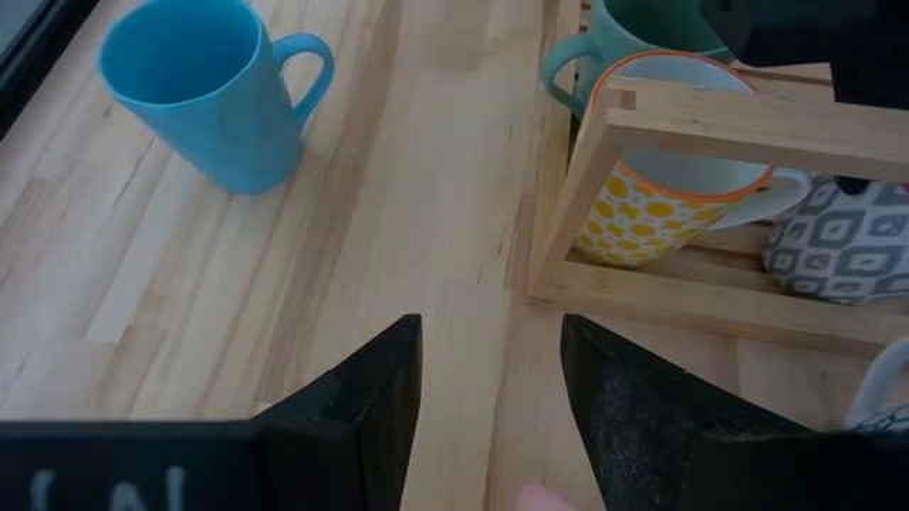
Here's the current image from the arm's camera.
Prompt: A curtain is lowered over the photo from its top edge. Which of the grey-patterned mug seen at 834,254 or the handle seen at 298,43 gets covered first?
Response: the handle

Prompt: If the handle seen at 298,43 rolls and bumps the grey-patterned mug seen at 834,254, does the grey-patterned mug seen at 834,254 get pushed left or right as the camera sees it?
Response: right

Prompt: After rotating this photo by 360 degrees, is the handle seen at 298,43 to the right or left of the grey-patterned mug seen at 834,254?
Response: left

